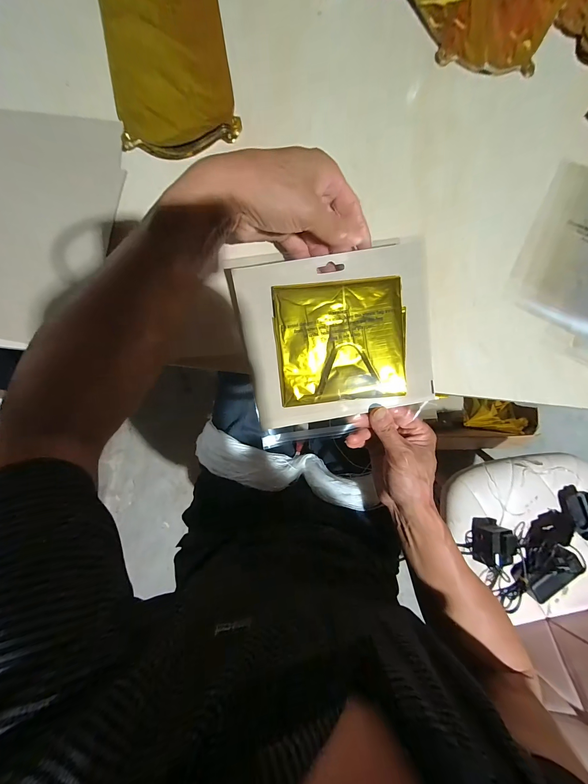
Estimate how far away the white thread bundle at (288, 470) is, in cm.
44.2
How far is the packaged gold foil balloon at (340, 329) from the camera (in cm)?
29.3
